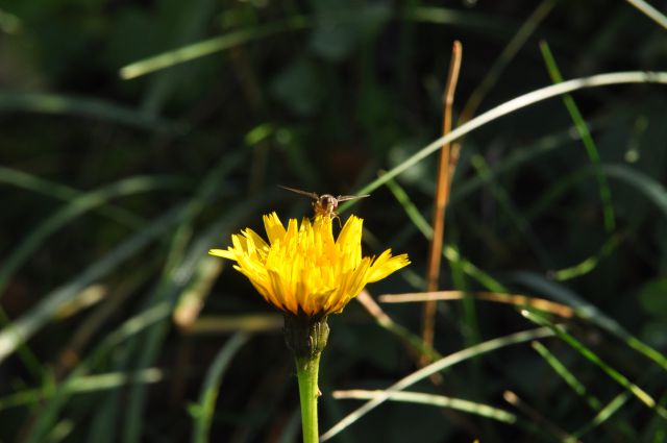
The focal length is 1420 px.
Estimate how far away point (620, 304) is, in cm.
31.2
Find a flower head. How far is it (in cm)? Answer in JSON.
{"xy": [309, 263], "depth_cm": 19.2}
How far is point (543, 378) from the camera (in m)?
0.298
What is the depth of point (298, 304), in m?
0.193
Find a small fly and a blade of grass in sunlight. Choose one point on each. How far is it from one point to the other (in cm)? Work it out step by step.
Small fly: pixel (325, 201), depth ~ 22.0 cm
Blade of grass in sunlight: pixel (435, 369), depth ~ 25.6 cm
Gap across the image ~ 3.5 cm
Depth gap = 25.6 - 22.0 = 3.6 cm
Distance = sqrt(gap across the image**2 + depth gap**2) = sqrt(3.5**2 + 3.6**2) = 5.0 cm
